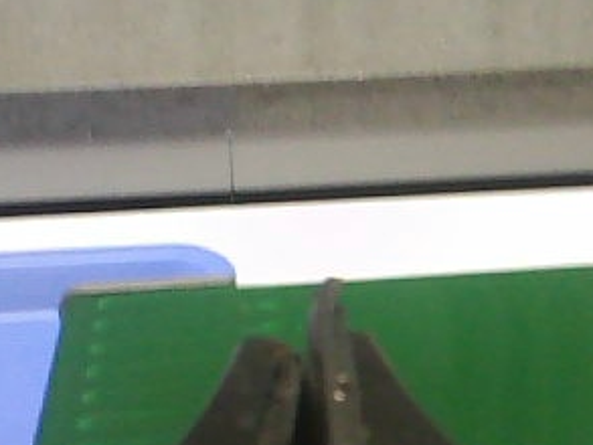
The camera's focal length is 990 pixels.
**Compare the spot at pixel <29, 332> with the spot at pixel <158, 197>: which one is closer to the camera? Tell me briefly.**
The spot at pixel <29, 332>, it seems.

**For this image, determine the depth of the spot at pixel <262, 98>. Give it in m. Tell me briefly.**
Estimated at 0.593 m.

**How far into the scene is the spot at pixel <549, 168>, counting from the camera? Give it in m. Answer in a sentence.**
Its depth is about 0.641 m.

